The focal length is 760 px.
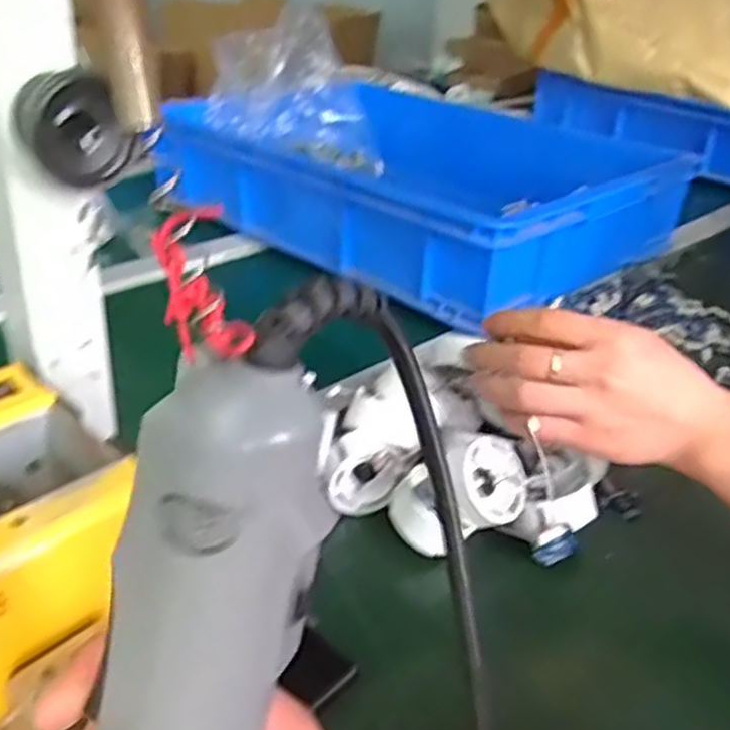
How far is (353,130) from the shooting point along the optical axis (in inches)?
43.67

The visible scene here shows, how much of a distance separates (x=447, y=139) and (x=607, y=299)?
525 millimetres

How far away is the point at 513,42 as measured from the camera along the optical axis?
151.6cm

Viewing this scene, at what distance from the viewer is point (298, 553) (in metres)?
0.152

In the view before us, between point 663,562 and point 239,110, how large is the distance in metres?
0.806

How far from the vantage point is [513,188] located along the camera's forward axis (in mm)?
1187

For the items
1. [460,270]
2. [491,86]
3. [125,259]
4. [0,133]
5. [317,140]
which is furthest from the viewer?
[491,86]

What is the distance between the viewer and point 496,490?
1.587ft

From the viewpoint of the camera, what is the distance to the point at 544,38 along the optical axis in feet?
4.643

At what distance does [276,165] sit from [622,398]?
20.97 inches

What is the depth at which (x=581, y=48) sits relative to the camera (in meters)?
1.358

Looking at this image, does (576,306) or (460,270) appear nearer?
(460,270)

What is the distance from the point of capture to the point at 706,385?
17.58 inches

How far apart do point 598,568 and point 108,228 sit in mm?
701

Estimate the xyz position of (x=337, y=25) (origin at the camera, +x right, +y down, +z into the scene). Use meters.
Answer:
(-0.098, -1.207, 2.698)

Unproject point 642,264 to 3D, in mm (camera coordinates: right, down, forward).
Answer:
(330, -120, 904)

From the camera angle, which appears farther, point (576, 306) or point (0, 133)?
point (576, 306)

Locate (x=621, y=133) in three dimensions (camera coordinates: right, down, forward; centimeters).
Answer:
(46.0, -41.5, 136.6)

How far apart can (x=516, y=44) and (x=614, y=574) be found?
1.286m

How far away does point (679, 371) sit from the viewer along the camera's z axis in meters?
0.441

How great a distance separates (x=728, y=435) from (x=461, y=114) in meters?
0.893

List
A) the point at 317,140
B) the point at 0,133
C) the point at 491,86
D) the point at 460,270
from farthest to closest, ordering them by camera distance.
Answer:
1. the point at 491,86
2. the point at 317,140
3. the point at 460,270
4. the point at 0,133
